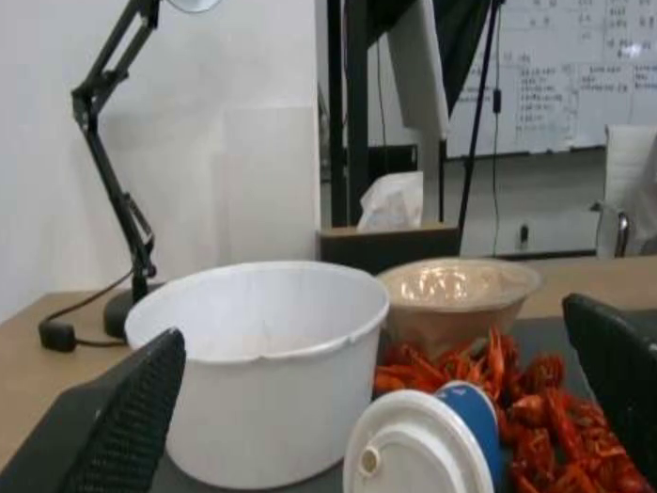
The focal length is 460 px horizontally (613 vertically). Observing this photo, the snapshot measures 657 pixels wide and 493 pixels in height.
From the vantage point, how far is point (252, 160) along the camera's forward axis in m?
0.76

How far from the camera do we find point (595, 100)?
103.22 inches

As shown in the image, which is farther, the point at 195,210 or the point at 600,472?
the point at 195,210

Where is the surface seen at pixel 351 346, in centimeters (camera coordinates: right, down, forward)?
(1.7, 5.5, 33.2)

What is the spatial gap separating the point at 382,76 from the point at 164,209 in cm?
212.6

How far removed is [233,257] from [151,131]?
0.21 m

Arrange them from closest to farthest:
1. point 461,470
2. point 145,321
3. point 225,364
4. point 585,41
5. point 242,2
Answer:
point 461,470, point 225,364, point 145,321, point 242,2, point 585,41

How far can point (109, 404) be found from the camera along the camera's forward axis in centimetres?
8.5

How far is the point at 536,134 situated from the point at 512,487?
264.2cm

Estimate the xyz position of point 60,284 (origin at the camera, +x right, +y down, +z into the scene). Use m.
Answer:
(-0.483, 0.052, 0.823)

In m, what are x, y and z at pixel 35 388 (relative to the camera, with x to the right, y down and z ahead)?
(-0.337, 0.122, 0.517)

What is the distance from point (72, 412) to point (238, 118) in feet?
2.28

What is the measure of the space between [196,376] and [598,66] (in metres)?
2.91

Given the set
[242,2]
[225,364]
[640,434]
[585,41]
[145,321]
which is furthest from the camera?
[585,41]

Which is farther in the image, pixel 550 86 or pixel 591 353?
pixel 550 86

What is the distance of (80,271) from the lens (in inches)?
32.36

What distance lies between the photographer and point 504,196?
9.393 ft

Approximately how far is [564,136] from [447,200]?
27.74 inches

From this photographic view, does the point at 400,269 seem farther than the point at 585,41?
No

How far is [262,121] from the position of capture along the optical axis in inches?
29.49

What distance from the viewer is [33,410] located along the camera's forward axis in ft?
1.55

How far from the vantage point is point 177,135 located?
2.620 feet

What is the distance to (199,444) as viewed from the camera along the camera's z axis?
32.8 cm
